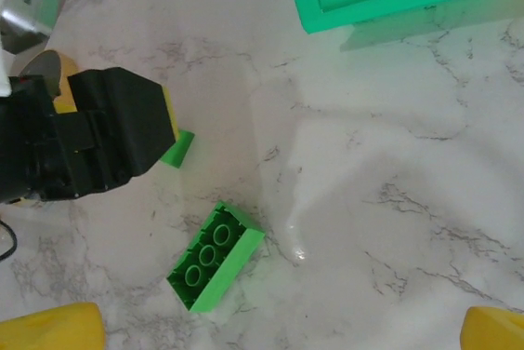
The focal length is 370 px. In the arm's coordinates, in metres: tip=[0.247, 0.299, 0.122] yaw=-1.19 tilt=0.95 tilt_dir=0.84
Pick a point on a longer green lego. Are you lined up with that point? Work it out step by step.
Longer green lego: pixel (216, 255)
Going straight down, the gripper lands at: (399, 329)
Offset right in the image ≈ -0.100 m
Offset up in the image ≈ 0.042 m
Image right, in the arm's axes = (cos(yaw), sin(yaw)) = (cos(-1.19), sin(-1.19)) = (0.372, -0.928)
Image up, in the arm's axes = (-sin(yaw), cos(yaw)) = (0.928, 0.372)
Move = offset right × image right + offset up × image up = -0.100 × (0.372, -0.928) + 0.042 × (0.928, 0.372) = (0.002, 0.108) m
New position = tip + move = (0.247, 0.299) + (0.002, 0.108) = (0.249, 0.407) m
Length of the move = √(0.002² + 0.108²) = 0.108 m
Lined up (within 0.02 m)? 0.108 ≥ 0.02, so no
